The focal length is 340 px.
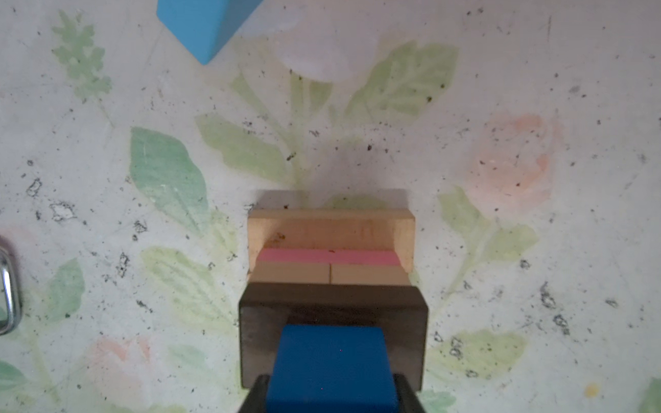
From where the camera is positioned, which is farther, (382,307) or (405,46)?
(405,46)

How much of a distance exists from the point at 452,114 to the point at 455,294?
8.4 centimetres

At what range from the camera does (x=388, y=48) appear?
0.488 feet

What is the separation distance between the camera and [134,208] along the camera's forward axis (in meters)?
0.17

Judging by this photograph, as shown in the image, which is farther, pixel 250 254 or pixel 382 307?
pixel 250 254

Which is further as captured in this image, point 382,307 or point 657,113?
point 657,113

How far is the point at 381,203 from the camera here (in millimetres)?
165

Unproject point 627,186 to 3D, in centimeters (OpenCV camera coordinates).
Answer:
(14.0, -0.9, 16.2)

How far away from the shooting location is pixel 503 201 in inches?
6.47

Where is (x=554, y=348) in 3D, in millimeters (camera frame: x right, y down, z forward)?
(118, 70, 183)

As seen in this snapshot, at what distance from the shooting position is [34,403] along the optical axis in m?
0.19

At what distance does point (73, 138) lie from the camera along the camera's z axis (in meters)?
0.16

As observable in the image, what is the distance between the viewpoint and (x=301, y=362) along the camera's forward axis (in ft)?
0.30

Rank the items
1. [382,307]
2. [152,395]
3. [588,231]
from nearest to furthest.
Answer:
[382,307], [588,231], [152,395]

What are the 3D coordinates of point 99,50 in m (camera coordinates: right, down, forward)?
(-0.101, -0.064, 0.150)

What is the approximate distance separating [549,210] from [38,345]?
0.27m

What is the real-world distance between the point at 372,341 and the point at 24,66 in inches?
7.20

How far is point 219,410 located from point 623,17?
0.867 feet

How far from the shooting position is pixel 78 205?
0.544ft

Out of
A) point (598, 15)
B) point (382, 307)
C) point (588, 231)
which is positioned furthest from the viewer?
point (588, 231)

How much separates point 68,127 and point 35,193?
36 mm

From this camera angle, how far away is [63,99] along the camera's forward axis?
0.507ft
